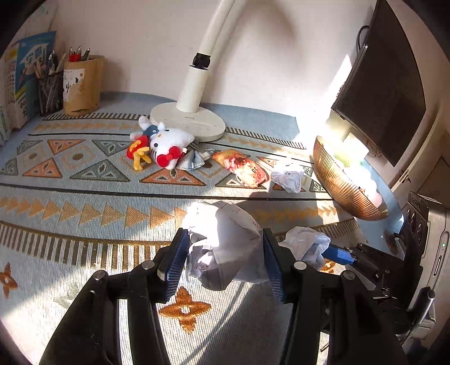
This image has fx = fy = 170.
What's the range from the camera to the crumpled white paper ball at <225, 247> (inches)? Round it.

Around 3 inches

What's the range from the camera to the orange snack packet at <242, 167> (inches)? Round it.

Around 10 inches

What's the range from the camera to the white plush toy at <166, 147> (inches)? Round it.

Around 8 inches

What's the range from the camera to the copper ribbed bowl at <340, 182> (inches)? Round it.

Around 10 inches

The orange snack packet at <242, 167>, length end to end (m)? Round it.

Around 0.08 metres

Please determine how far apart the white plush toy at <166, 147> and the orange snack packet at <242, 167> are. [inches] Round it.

Around 4 inches

